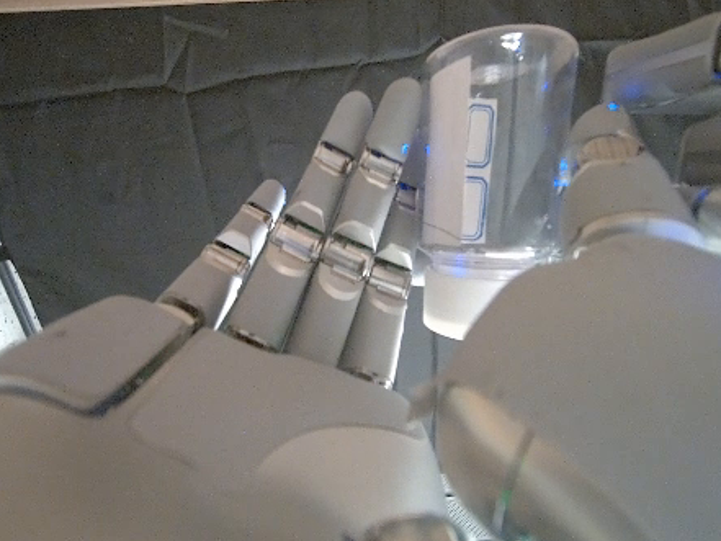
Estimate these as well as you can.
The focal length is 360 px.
1. Looking at this photo, what's the depth of the surface at (350, 30) in cm?
About 54.0 cm.
2. Quick one: depth of the surface at (618, 36) in cm?
About 59.4 cm.
3. Looking at this photo, what's the depth of the surface at (187, 23) in cm?
About 51.5 cm.
